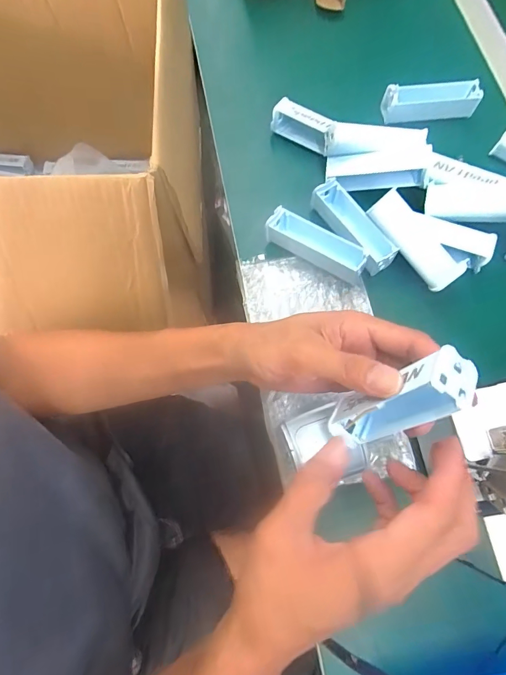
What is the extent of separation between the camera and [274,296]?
1.261ft

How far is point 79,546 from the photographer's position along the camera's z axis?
30.1 cm

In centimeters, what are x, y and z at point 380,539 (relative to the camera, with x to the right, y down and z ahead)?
(6.5, 10.3, 20.0)

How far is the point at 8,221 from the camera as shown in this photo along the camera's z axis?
0.326 meters

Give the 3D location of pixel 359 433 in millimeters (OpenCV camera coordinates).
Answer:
(76, 69, 280)

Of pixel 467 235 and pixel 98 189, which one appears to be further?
pixel 467 235

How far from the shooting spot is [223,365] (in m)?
0.311

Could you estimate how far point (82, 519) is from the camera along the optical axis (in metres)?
0.312

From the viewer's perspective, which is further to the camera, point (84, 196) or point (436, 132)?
point (436, 132)

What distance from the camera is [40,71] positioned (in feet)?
2.048

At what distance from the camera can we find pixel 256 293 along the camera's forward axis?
38.9 centimetres

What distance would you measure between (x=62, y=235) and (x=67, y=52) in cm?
46.2

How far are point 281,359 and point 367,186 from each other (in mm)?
248

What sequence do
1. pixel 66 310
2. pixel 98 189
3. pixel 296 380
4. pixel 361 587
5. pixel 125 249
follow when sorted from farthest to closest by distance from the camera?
pixel 66 310
pixel 125 249
pixel 98 189
pixel 296 380
pixel 361 587

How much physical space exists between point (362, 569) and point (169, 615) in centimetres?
33.7

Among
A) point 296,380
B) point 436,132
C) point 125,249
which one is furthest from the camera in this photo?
point 436,132

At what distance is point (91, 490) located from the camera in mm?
340

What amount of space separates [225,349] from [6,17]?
23.94 inches

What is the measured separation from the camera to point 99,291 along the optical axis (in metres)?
0.375

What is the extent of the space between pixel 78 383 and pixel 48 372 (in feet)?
0.085

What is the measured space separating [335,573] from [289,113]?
16.89 inches

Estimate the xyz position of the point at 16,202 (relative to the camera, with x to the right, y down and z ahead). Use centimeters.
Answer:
(-19.0, -10.8, 31.4)

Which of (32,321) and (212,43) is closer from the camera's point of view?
(32,321)
